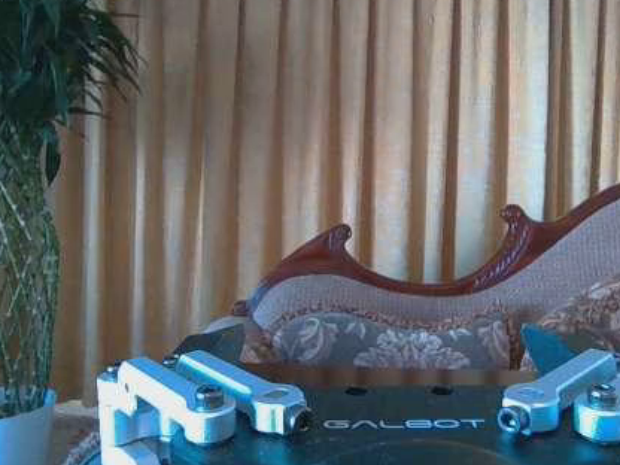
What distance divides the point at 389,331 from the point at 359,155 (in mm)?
953

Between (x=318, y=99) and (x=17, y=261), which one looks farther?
(x=318, y=99)

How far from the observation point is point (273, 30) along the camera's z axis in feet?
7.860

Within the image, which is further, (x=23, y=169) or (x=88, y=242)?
(x=88, y=242)

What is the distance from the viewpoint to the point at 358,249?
2.432 meters

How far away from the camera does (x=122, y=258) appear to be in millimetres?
2509

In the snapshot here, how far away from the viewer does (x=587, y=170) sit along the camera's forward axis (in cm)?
236.0

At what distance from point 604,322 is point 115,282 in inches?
73.58

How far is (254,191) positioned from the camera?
246.6 centimetres

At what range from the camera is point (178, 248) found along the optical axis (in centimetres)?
251.6

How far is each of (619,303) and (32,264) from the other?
1.718 metres

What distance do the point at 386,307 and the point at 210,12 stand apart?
1.437 m

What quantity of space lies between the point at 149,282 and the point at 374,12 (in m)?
1.453

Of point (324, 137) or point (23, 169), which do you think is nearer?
point (23, 169)

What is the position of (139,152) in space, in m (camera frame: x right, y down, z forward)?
(-0.701, -0.333, 2.470)

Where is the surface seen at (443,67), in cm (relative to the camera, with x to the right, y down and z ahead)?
(54.9, -67.8, 234.5)

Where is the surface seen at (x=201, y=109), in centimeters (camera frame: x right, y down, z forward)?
(-44.4, -51.1, 244.7)

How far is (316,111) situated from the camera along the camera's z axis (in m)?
2.410

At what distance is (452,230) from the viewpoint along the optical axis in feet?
7.894

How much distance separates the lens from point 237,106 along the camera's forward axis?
7.990 feet

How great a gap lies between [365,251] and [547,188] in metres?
0.786
